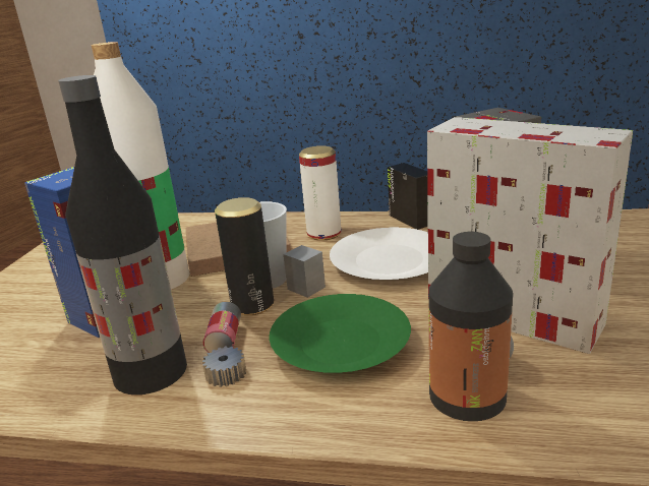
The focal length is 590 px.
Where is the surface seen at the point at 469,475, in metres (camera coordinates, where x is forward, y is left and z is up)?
(0.463, -0.115, -0.184)

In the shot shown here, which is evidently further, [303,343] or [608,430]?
[303,343]

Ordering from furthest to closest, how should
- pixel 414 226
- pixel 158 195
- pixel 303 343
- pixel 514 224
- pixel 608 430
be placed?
pixel 414 226
pixel 158 195
pixel 303 343
pixel 514 224
pixel 608 430

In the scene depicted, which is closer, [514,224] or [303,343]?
[514,224]

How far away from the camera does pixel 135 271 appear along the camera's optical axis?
53.1 centimetres

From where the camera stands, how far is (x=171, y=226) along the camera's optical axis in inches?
29.84

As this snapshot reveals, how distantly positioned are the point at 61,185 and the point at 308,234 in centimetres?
37.3

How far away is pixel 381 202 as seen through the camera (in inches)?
47.60

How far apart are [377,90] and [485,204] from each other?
0.587 m

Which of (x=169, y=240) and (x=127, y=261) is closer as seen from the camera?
(x=127, y=261)

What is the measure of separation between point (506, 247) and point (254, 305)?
29.2cm

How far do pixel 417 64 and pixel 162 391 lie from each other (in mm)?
768

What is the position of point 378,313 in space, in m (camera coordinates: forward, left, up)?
(0.659, -0.061, -0.080)

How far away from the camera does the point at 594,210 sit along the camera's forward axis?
0.524m

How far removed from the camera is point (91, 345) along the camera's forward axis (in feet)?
2.198

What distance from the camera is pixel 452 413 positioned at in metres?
0.513

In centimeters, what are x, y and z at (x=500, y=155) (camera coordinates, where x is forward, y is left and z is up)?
(55.7, -16.8, 8.4)

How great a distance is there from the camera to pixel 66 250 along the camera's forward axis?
64.5cm

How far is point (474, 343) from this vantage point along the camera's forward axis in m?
0.475

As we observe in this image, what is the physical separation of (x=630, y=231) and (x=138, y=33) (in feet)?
3.106

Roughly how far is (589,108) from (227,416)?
0.871 m

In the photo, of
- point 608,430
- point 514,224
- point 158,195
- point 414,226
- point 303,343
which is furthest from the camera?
point 414,226

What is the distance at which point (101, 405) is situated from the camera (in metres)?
0.570
